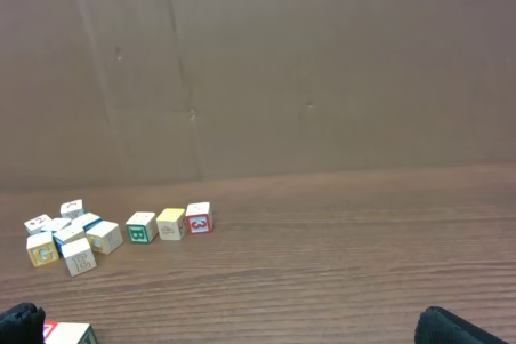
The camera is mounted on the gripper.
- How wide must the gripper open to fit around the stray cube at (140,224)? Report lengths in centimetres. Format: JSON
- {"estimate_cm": 3.8}
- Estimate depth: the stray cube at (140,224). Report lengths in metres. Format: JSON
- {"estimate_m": 0.477}
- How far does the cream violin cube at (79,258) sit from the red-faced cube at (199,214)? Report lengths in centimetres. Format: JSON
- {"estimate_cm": 15.2}
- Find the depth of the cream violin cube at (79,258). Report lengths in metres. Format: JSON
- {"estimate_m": 0.436}
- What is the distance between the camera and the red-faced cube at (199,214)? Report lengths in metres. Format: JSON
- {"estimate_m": 0.480}
